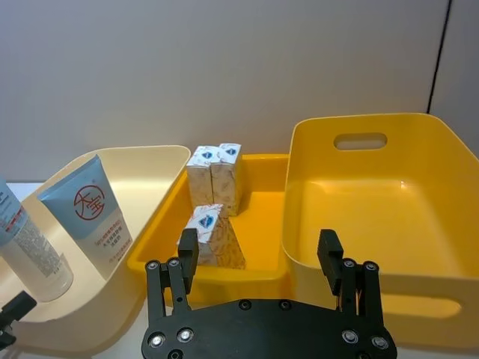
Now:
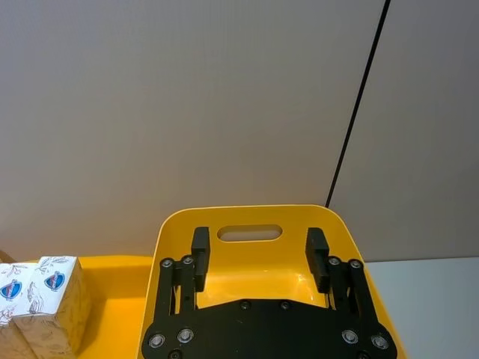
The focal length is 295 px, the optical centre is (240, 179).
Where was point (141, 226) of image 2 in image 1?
[279, 136]
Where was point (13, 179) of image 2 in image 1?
[206, 98]
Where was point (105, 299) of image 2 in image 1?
[251, 191]
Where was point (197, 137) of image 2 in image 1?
[324, 56]
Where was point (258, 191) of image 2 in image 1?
[367, 101]
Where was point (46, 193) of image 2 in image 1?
[222, 108]
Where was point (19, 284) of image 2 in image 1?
[211, 153]
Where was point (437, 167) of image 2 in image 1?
out of view
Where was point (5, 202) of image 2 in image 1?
[198, 116]
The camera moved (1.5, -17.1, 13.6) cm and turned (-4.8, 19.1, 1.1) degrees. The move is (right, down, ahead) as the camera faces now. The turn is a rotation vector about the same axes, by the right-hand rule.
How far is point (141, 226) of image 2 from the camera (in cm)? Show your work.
Match in image 1: (279, 136)
Lens distortion: small
Without the rotation = (279, 136) rotated by (4.8, -19.1, -1.1) degrees = (178, 110)
Parallax in y = 110 - 226 = -116 px
Pixels from centre = 110 - 179 = -69 px
Depth = (focal length * move down - pixels from centre * move ahead) / parallax = (295 * (-17.1) - (-69) * 13.6) / (-116) = (-5044.5 - (-938.4)) / (-116) = -4106.1 / (-116) = 35.4 cm
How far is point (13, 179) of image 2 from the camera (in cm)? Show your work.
Match in image 1: (206, 98)
Lens distortion: small
Without the rotation = (206, 98) rotated by (4.8, -19.1, -1.1) degrees = (93, 62)
Parallax in y = 62 - 179 = -117 px
Pixels from centre = 62 - 179 = -117 px
Depth = (focal length * move down - pixels from centre * move ahead) / parallax = (295 * (-17.1) - (-117) * 13.6) / (-117) = (-5044.5 - (-1591.2)) / (-117) = -3453.3 / (-117) = 29.5 cm
